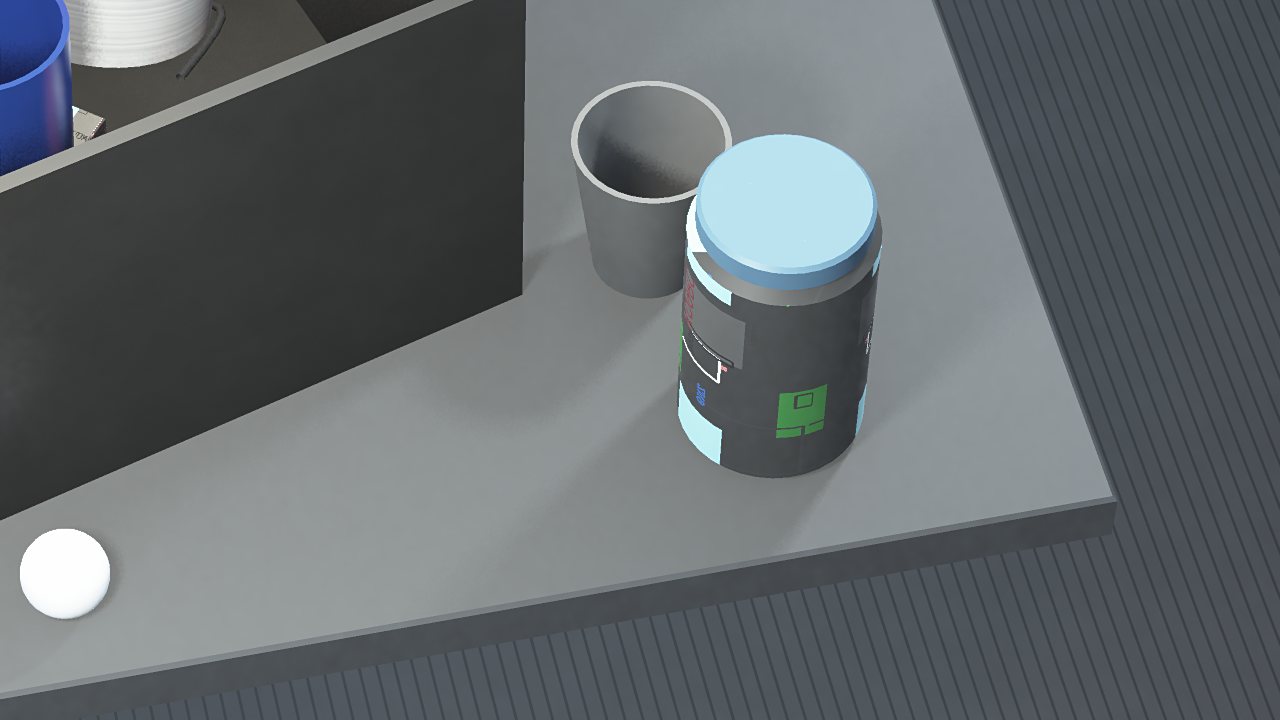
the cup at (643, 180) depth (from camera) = 2.22 m.
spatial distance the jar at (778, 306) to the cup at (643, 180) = 0.20 m.
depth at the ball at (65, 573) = 2.05 m.
